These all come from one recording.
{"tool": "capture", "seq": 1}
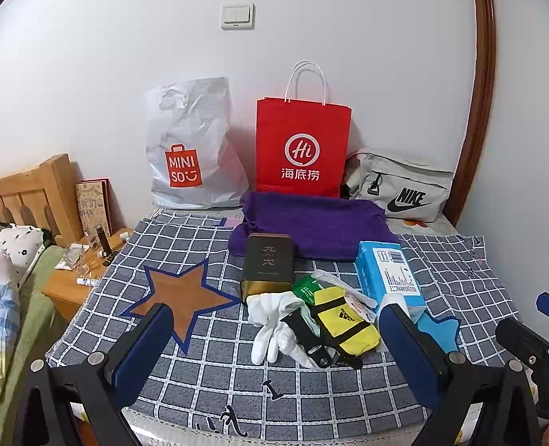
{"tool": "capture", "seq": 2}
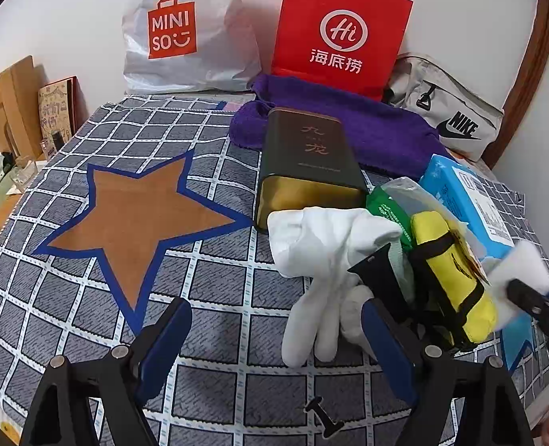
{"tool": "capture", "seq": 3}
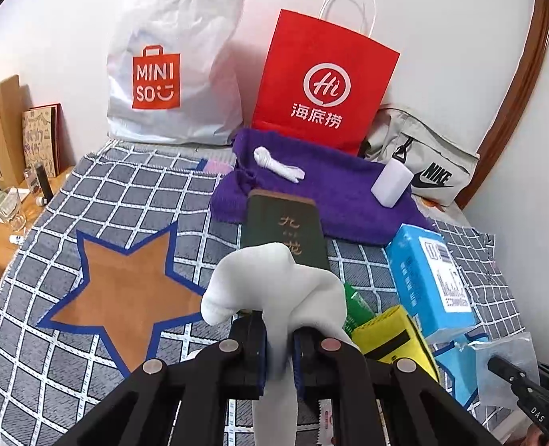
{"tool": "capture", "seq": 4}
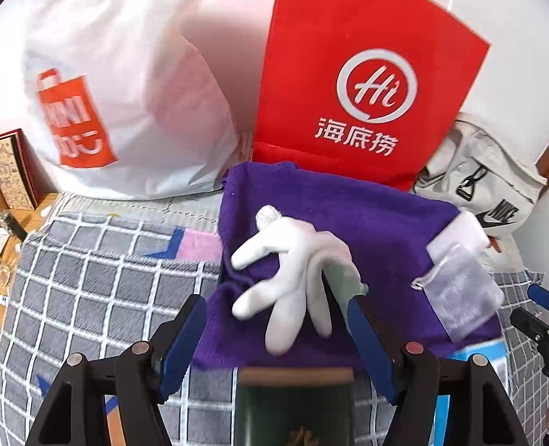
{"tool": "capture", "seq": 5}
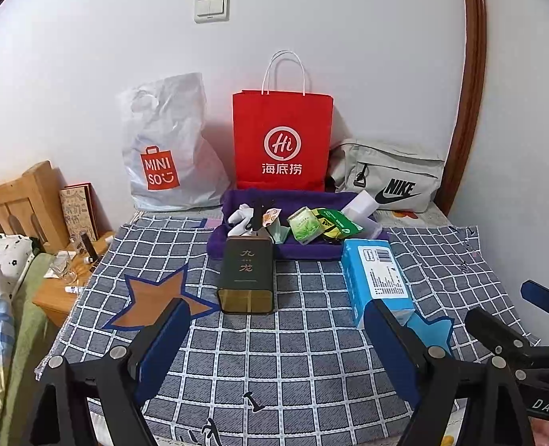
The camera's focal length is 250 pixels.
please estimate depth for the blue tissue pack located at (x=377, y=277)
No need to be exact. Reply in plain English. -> It's 35 centimetres away.
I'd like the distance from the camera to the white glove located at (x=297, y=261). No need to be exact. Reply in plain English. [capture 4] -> Around 18 centimetres.
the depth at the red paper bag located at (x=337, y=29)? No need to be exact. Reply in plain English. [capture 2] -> I'd say 32 centimetres.
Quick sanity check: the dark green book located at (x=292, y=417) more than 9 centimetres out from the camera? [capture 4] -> Yes
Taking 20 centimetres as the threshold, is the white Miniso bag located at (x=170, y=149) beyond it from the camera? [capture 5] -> Yes
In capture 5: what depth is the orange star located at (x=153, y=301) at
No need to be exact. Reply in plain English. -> It's 36 centimetres away.
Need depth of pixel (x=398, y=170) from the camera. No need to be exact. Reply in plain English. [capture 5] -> Close to 58 centimetres.
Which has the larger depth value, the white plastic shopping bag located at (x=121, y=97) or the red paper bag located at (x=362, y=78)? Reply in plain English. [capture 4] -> My answer is the red paper bag.
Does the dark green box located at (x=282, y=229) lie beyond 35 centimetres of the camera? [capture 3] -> No
